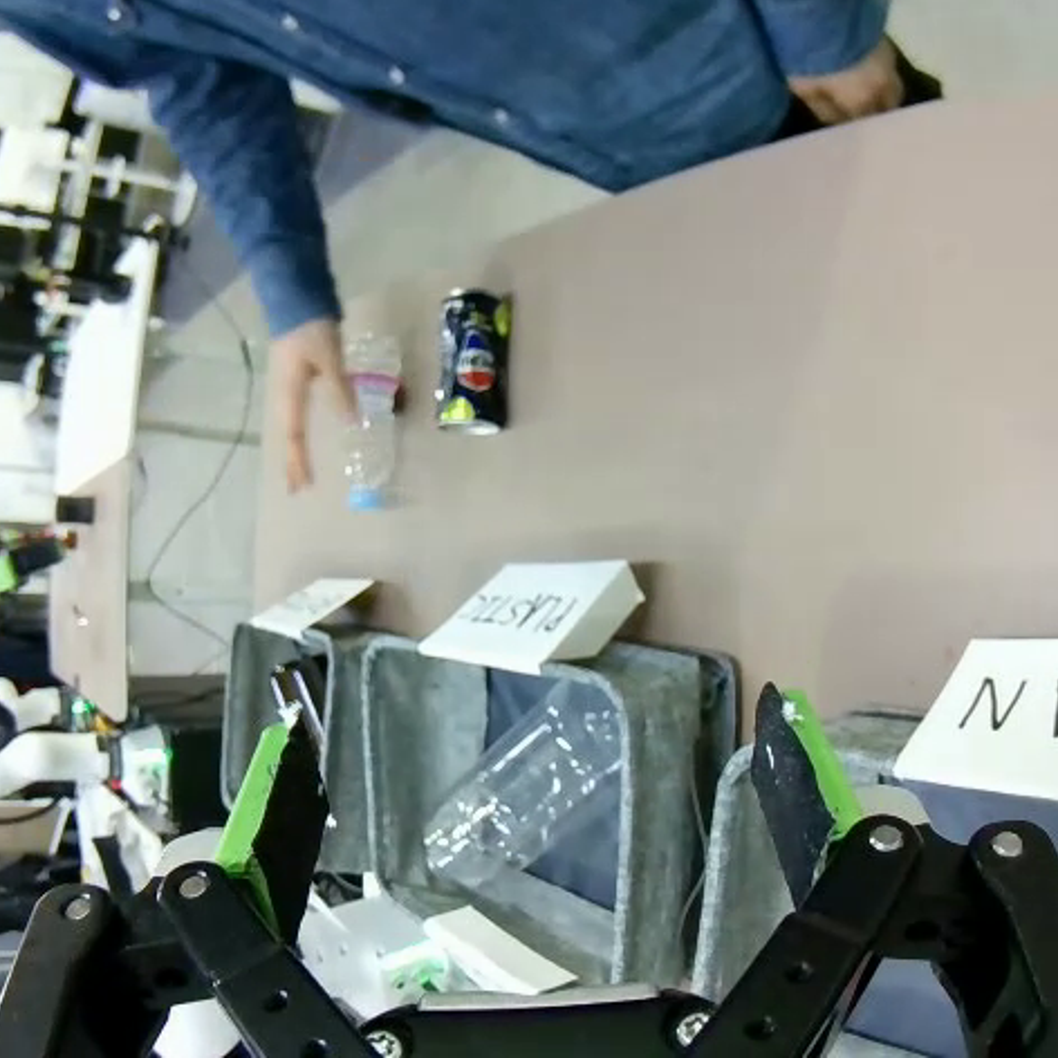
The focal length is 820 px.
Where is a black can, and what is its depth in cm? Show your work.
Location: (474, 330)
Edges: (471, 433), (475, 290)
Apparent span = sqrt((475 - 471)**2 + (433 - 290)**2) = 143 px
Physical span ~ 11.6 cm
Distance from the camera = focal length * physical span / apparent span = 820 * 11.6 / 143 = 66.5 cm
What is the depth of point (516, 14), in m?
0.456
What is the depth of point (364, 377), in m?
0.785
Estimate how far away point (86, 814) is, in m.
2.023
